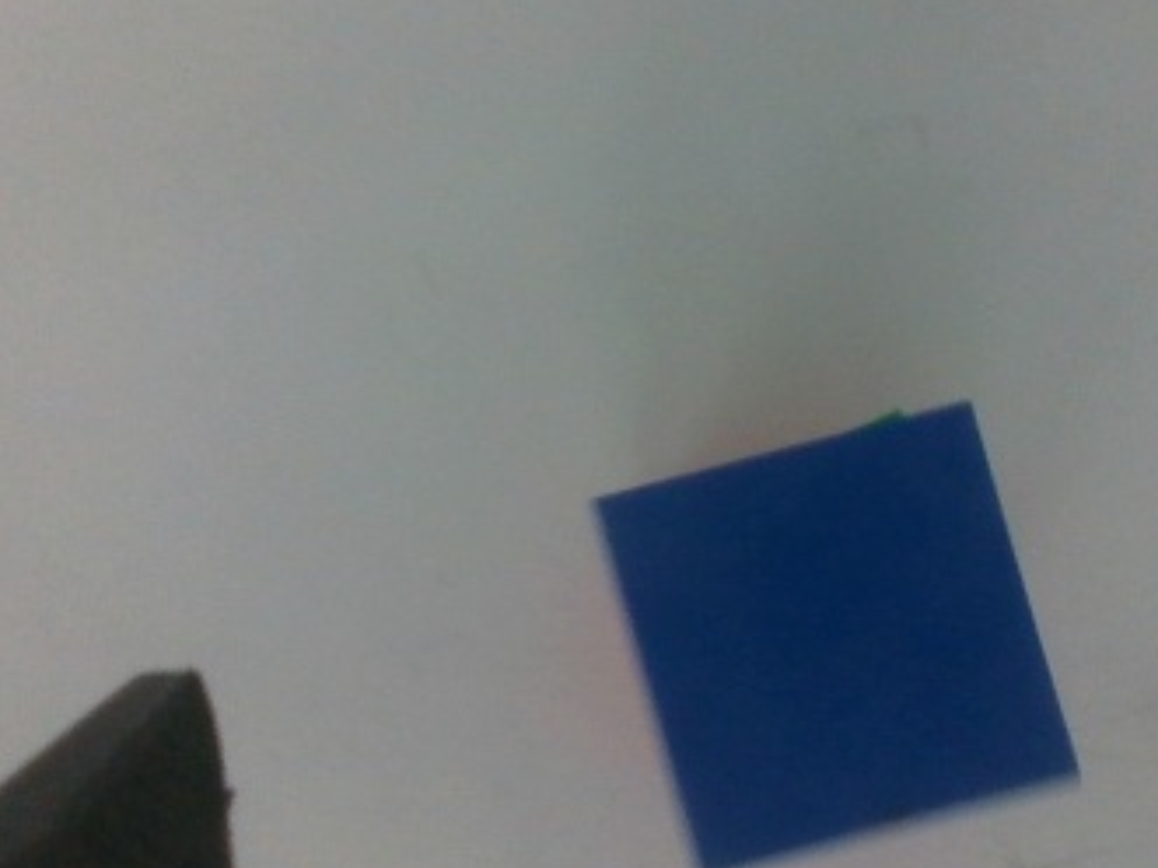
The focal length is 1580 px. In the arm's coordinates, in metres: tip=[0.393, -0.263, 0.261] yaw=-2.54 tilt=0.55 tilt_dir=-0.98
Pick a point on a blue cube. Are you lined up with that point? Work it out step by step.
Blue cube: pixel (830, 631)
Where the gripper would land: (717, 707)
Error right in the image: about 0.015 m
Error up in the image: about 0.009 m
Image right, in the arm's axes = (cos(yaw), sin(yaw)) = (cos(-2.54), sin(-2.54)) = (-0.824, -0.566)
Image up, in the arm's axes = (-sin(yaw), cos(yaw)) = (0.566, -0.824)
Move = error right * image right + error up * image up = 0.015 * (-0.824, -0.566) + 0.009 * (0.566, -0.824) = (-0.007, -0.016) m
Goal = tip + move = (0.393, -0.263) + (-0.007, -0.016) = (0.386, -0.279) m
Distance to move = sqrt((-0.007)^2 + (-0.016)^2) = 0.017 m
Lined up (within 0.02 m)? 0.017 < 0.02, so yes
